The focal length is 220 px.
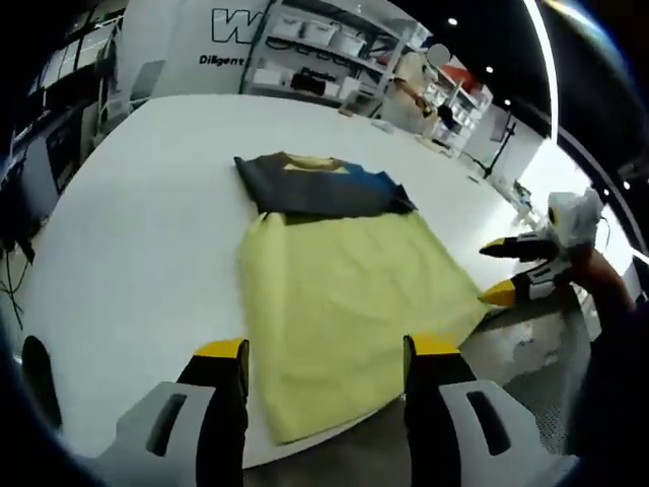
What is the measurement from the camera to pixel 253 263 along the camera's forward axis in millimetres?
197

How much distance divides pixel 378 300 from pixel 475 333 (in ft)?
0.602

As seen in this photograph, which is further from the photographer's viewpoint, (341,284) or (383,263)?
(383,263)

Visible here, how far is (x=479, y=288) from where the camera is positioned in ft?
1.024

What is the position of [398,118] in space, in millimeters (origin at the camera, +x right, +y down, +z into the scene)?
(522, -945, 1376)

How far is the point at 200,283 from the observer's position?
17.5 centimetres

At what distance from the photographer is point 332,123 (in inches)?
29.69

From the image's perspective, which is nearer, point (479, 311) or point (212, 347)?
point (212, 347)

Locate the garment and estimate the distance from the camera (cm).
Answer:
[345, 283], 23.4 cm

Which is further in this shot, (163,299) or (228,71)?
(228,71)

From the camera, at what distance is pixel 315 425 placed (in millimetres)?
123

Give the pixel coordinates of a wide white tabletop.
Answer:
(142, 202)

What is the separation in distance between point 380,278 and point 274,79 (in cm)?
216.0

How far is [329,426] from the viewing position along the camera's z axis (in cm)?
12.4

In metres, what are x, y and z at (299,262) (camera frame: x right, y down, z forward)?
(-0.032, 0.021, 0.233)

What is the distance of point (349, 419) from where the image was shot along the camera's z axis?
132 mm

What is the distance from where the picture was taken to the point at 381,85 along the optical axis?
2.039 metres

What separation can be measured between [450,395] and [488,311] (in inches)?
13.78

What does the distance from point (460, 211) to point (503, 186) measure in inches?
131.24
